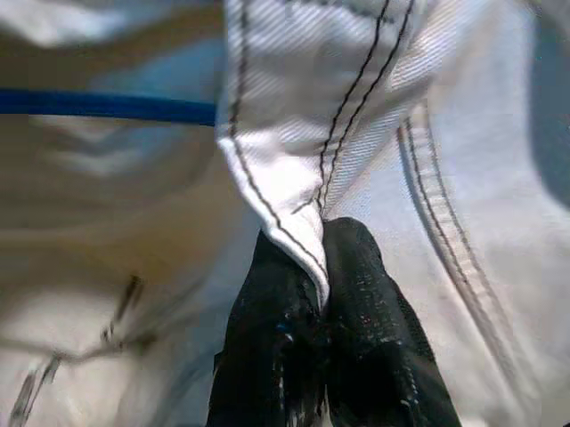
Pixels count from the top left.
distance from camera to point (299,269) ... 0.065 metres
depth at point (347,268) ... 0.068 metres
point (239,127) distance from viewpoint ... 0.065 metres
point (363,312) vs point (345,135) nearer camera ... point (363,312)
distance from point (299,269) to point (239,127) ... 0.028 metres
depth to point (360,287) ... 0.064 metres
